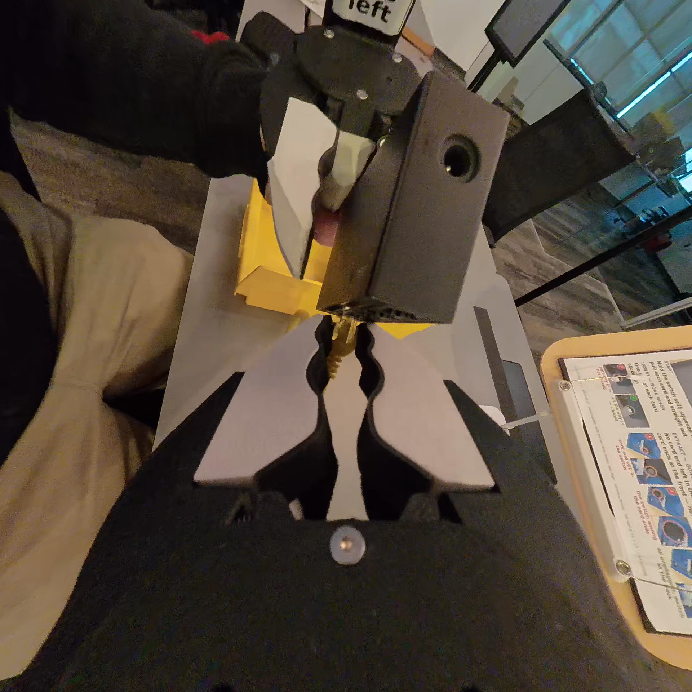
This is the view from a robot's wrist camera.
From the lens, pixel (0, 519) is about 23 cm away.
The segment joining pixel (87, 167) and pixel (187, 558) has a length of 153 cm.
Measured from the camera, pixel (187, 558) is 5 cm away.
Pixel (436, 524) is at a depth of 5 cm.
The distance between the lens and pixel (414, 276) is 7 cm.
